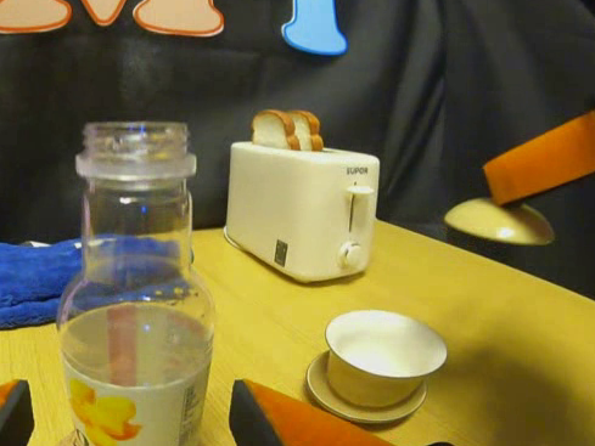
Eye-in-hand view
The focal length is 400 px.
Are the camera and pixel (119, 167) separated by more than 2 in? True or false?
True
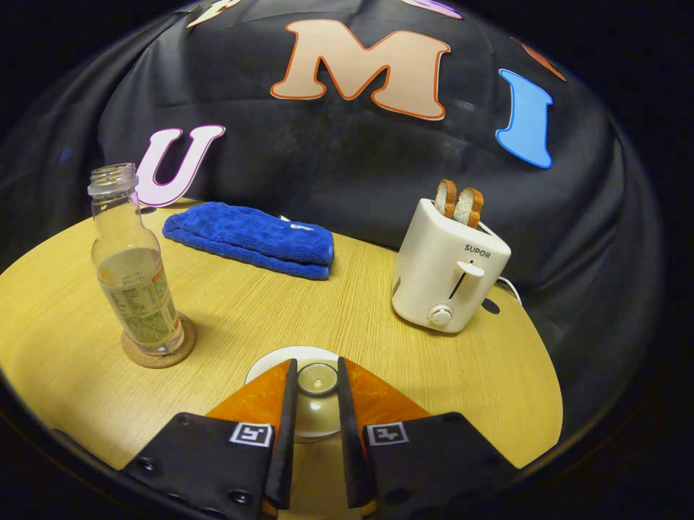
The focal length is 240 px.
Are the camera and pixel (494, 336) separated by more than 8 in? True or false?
True
